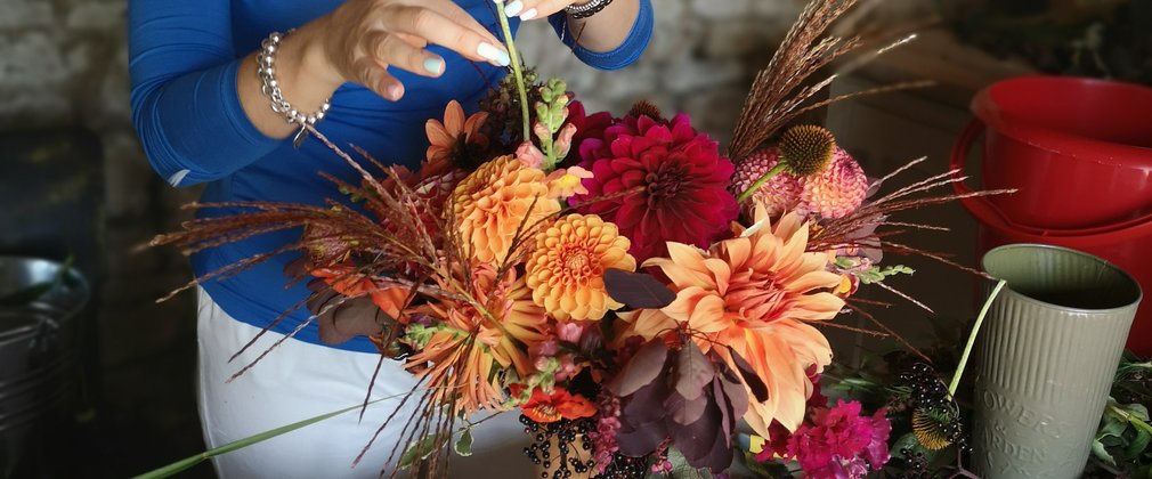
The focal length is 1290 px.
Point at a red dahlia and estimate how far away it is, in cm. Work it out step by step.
Position in the image: (659, 184)
Edges: (581, 147), (735, 218)
Span in the image = sqrt((735 - 581)^2 + (218 - 147)^2) = 170 px
Actual span: about 10.4 cm
Depth = focal length * actual span / span in the image = 1290 * 10.4 / 170 = 78.9 cm
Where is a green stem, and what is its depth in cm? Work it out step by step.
Position in the image: (973, 339)
Edges: (948, 395), (1000, 279)
Span in the image = sqrt((1000 - 948)^2 + (395 - 279)^2) = 127 px
Actual span: about 9.4 cm
Depth = focal length * actual span / span in the image = 1290 * 9.4 / 127 = 95.5 cm
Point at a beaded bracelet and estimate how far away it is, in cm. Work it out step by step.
Position in the image: (277, 95)
Edges: (260, 42), (307, 136)
Span in the image = sqrt((307 - 260)^2 + (136 - 42)^2) = 105 px
Actual span: about 7.1 cm
Depth = focal length * actual span / span in the image = 1290 * 7.1 / 105 = 87.2 cm
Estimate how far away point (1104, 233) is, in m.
1.179
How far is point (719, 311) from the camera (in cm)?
77.1
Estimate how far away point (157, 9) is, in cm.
98.6
